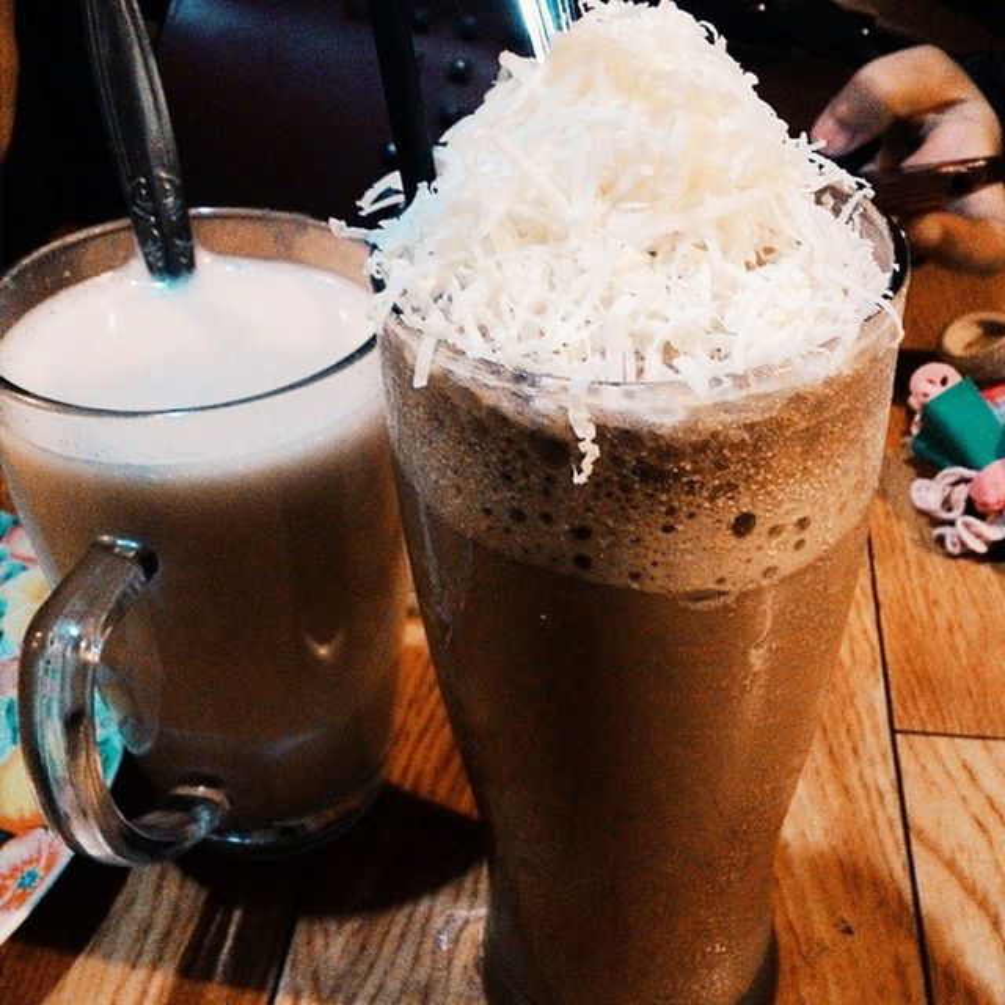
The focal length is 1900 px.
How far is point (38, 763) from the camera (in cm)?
42.0
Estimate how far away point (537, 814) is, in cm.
42.9
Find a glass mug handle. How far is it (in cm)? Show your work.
Pixel: (74, 718)
Edges: (74, 567), (121, 862)
Size in the image = √((121 - 74)² + (862 - 567)²) = 299 px
Real size ≈ 6.6 cm
Depth = focal length × real size / size in the image = 1900 × 6.6 / 299 = 41.9 cm
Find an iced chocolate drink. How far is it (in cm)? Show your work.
Pixel: (635, 657)
Edges: (625, 1001), (639, 388)
Size in the image = √((639 - 625)² + (1001 - 388)²) = 613 px
Real size ≈ 12.8 cm
Depth = focal length × real size / size in the image = 1900 × 12.8 / 613 = 39.7 cm
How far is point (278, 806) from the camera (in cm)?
49.6
